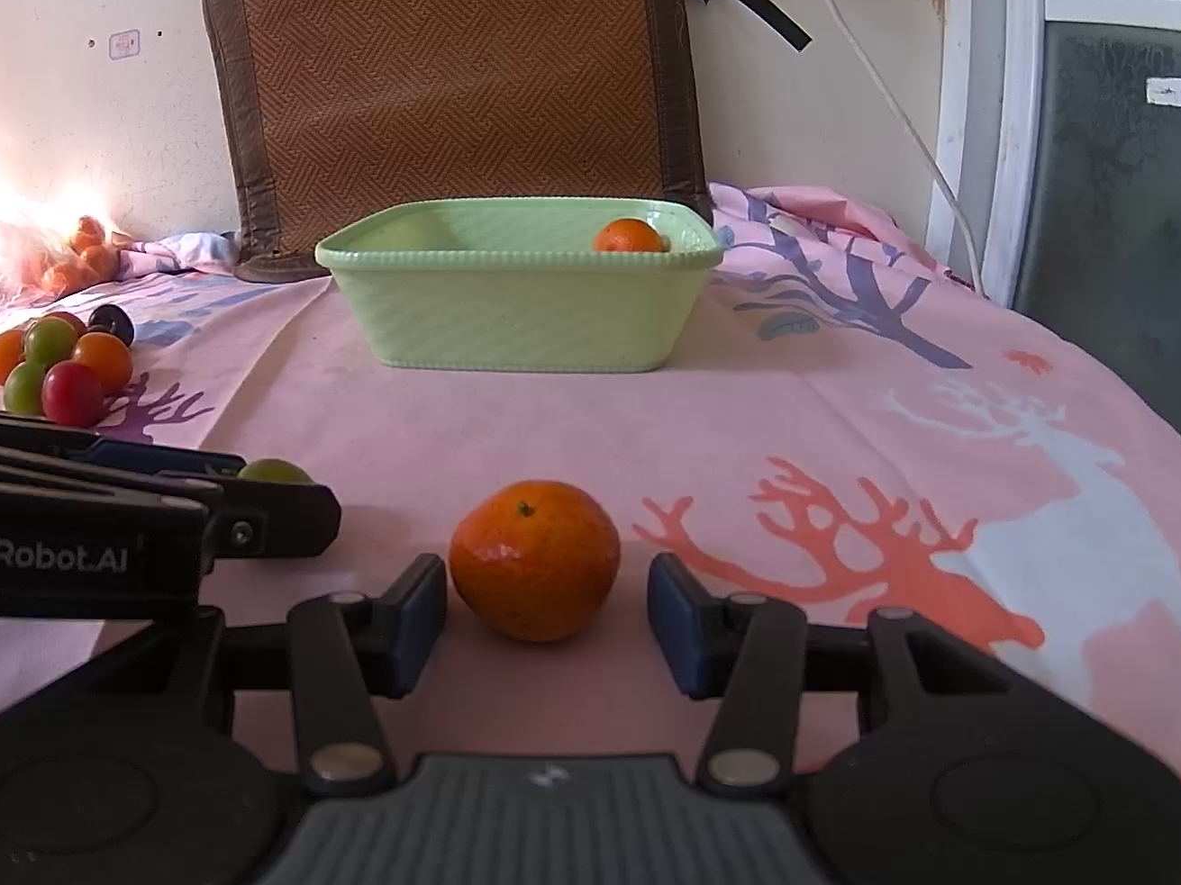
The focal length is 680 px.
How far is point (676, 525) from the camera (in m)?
0.185
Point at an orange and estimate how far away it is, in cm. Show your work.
Location: (537, 555)
Edge pixels: (476, 613), (601, 507)
Size in the image = √((601 - 476)² + (613 - 507)²) = 164 px
Actual size ≈ 3.3 cm
Depth = focal length · actual size / size in the image = 680 · 3.3 / 164 = 13.7 cm
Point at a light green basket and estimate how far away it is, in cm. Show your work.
Location: (447, 282)
Edge pixels: (339, 285), (702, 285)
Size in the image = 702 - 339 = 363 px
Actual size ≈ 14.5 cm
Depth = focal length · actual size / size in the image = 680 · 14.5 / 363 = 27.2 cm
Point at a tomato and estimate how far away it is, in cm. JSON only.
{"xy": [101, 351], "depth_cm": 25.8}
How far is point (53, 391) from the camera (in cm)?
22.5
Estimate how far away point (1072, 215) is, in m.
0.388
